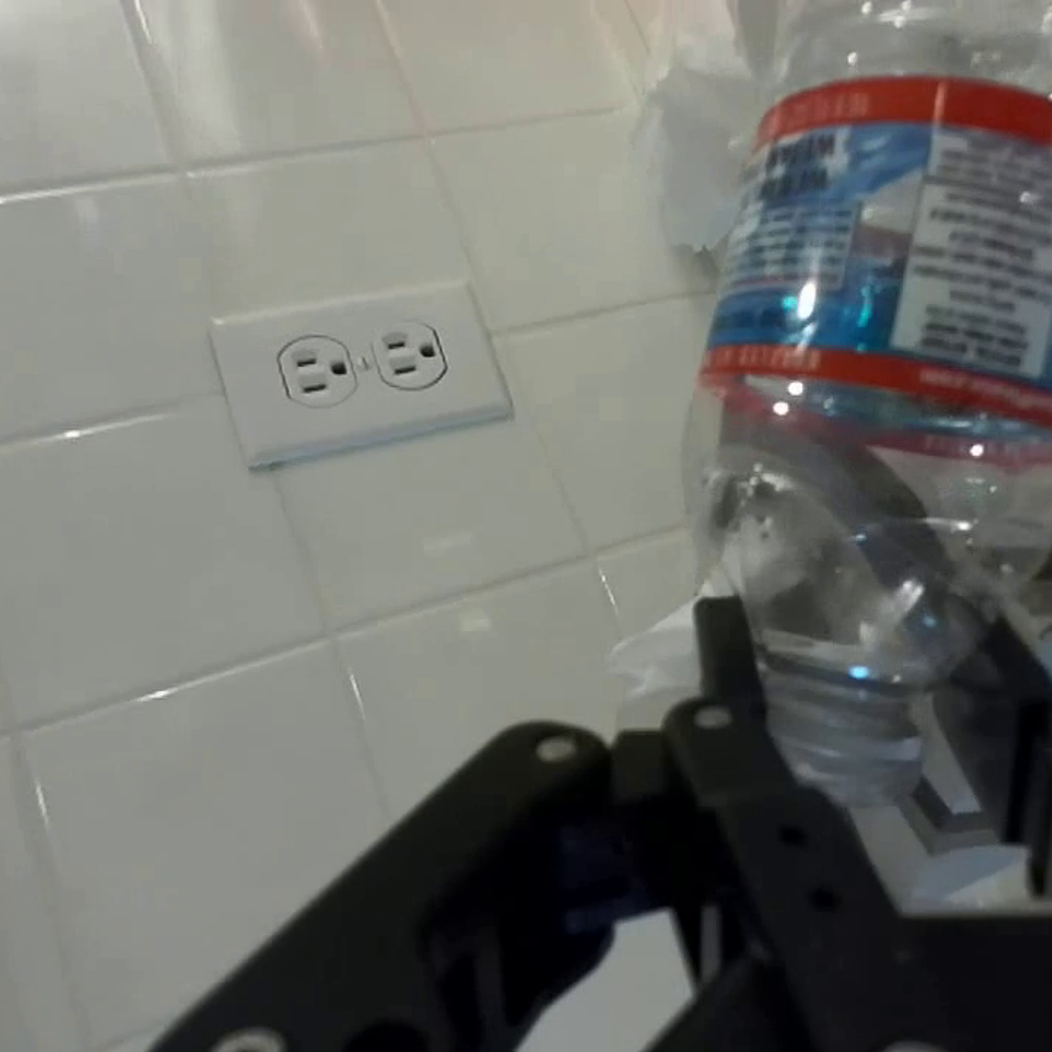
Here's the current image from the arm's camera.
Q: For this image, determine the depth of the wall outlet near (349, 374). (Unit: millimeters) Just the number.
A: 444
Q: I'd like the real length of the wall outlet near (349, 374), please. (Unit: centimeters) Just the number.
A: 10.9
